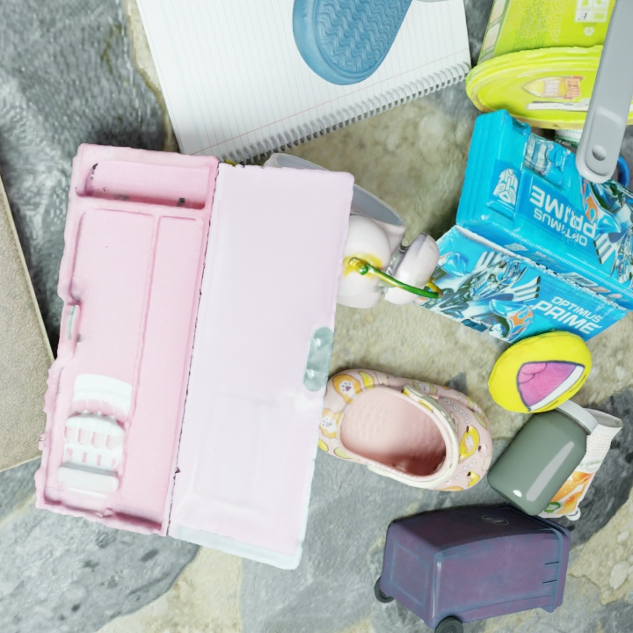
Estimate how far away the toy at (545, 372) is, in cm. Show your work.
Edges: (491, 372), (590, 371)
Actual span ≈ 9.0 cm
Span in pixels = √((590 − 491)² + (372 − 371)²) = 99 px
Focal length ≈ 810 px
Distance from the camera = focal length × actual span ÷ span in pixels = 810 × 9.0 ÷ 99 = 73.6 cm
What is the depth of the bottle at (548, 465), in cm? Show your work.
Edges: (580, 406), (509, 501)
Actual span ≈ 11.3 cm
Span in pixels = √((580 − 509)² + (501 − 406)²) = 119 px
Distance from the camera = focal length × actual span ÷ span in pixels = 810 × 11.3 ÷ 119 = 76.9 cm
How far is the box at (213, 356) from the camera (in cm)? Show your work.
Edges: (213, 160), (165, 536)
Actual span ≈ 22.9 cm
Span in pixels = √((213 − 165)² + (536 − 160)²) = 379 px
Distance from the camera = focal length × actual span ÷ span in pixels = 810 × 22.9 ÷ 379 = 48.9 cm
